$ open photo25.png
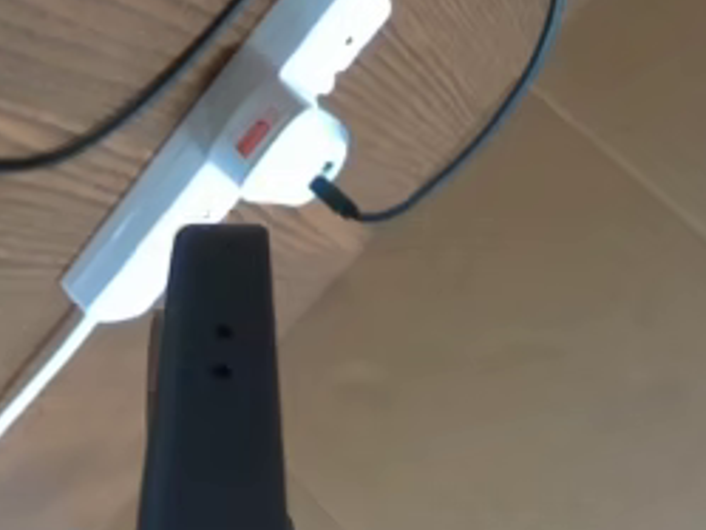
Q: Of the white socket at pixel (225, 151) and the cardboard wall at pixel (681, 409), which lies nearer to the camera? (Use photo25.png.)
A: the white socket
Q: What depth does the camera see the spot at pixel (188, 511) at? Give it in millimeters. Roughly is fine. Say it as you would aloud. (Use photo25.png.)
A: seventy-nine millimetres
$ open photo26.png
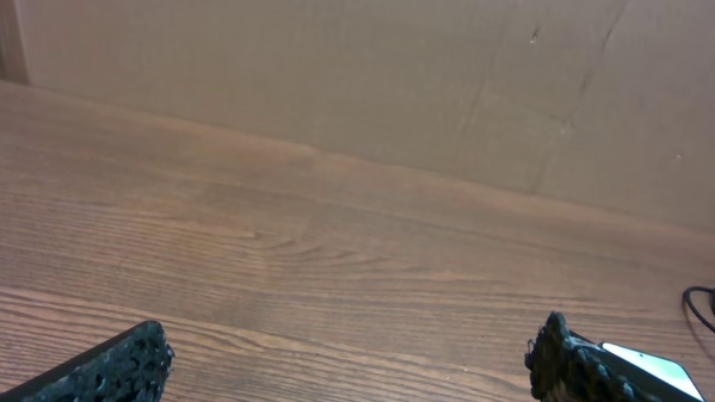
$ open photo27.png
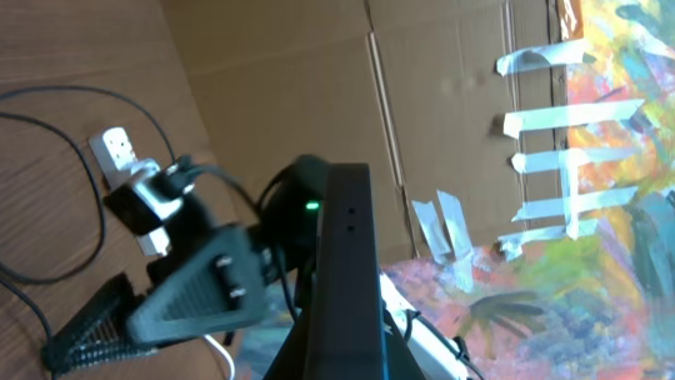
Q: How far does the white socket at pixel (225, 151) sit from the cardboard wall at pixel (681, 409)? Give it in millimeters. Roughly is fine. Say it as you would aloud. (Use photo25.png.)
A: four hundred seventy-three millimetres
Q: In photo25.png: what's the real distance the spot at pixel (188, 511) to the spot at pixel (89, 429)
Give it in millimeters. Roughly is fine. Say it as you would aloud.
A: five hundred eighty millimetres
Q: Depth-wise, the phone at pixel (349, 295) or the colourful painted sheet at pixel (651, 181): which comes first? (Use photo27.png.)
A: the phone
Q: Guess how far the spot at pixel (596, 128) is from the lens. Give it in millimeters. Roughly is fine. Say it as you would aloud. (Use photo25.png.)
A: seven hundred fifty-five millimetres
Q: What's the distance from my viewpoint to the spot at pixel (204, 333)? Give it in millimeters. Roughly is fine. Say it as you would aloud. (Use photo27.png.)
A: two hundred forty millimetres
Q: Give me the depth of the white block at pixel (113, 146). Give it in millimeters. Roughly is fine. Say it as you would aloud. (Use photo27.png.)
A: six hundred six millimetres
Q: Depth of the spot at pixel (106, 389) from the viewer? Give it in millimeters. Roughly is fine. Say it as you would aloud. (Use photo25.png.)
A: five hundred ninety-four millimetres
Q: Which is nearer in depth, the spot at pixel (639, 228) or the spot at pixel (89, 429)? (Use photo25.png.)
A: the spot at pixel (89, 429)
